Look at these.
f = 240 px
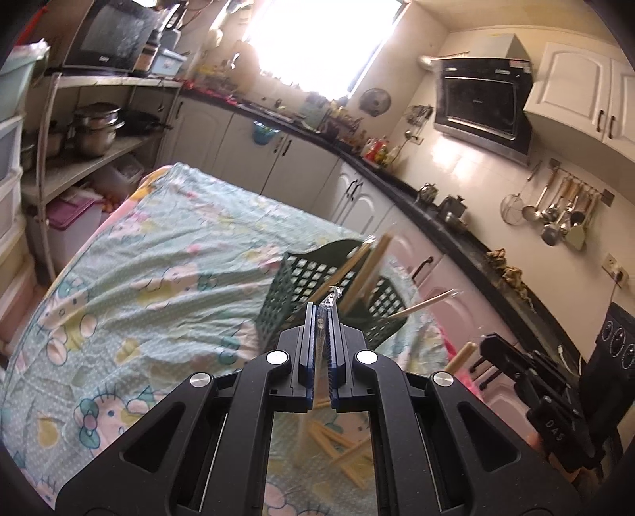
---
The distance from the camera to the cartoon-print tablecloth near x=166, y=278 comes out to 29.8 centimetres.
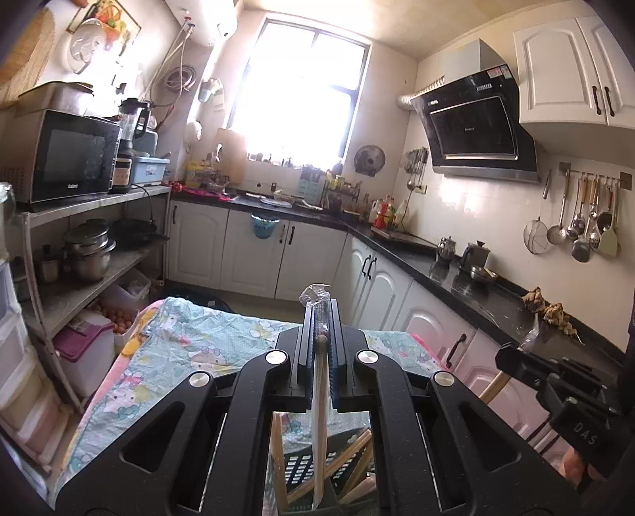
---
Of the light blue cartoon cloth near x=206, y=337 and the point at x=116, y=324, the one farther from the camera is the point at x=116, y=324.
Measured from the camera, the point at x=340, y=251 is 172.8 centimetres away.
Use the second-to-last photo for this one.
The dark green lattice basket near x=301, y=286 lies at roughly 32.2 centimetres from the camera.
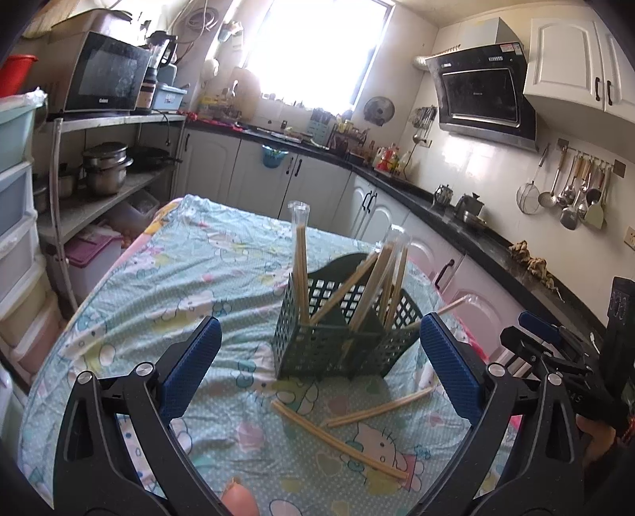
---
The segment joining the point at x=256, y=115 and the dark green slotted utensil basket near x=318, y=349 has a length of 213.3 centimetres.
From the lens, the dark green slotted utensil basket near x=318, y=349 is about 26.5 centimetres away.
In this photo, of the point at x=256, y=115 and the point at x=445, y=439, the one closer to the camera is the point at x=445, y=439.
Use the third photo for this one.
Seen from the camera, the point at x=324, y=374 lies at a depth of 29.9 centimetres.
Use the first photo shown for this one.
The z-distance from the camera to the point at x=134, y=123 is 97.6 centimetres.
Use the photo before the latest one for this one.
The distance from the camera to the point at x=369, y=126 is 203.6 centimetres.
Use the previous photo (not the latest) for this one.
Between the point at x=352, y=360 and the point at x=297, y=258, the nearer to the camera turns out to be the point at x=352, y=360.
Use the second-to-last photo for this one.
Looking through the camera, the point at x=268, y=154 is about 199.0 centimetres away.
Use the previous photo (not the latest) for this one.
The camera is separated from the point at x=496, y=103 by 77.5 centimetres.
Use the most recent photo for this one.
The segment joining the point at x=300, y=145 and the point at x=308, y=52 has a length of 109.0 centimetres.
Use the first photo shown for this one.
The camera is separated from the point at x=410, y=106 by 194.1 centimetres.
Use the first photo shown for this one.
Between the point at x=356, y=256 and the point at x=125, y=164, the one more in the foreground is the point at x=356, y=256.
